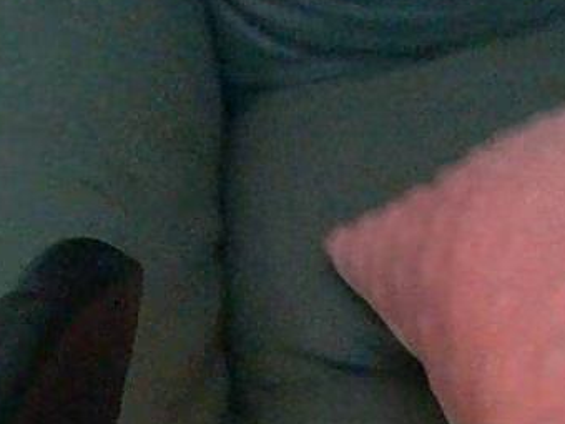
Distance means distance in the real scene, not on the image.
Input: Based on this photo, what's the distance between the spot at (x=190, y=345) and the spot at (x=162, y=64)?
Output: 16.8 cm
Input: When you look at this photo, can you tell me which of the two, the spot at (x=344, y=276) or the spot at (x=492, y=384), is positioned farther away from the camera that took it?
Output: The spot at (x=344, y=276)
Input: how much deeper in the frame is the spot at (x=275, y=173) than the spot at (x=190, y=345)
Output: 13.7 cm
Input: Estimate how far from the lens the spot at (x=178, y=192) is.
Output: 31.7 cm
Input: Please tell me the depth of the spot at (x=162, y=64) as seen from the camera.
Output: 37.0 cm
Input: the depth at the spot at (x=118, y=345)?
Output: 9.5 cm
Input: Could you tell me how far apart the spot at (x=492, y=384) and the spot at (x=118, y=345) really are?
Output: 12.4 cm
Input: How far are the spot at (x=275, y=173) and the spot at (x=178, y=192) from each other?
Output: 10.1 cm
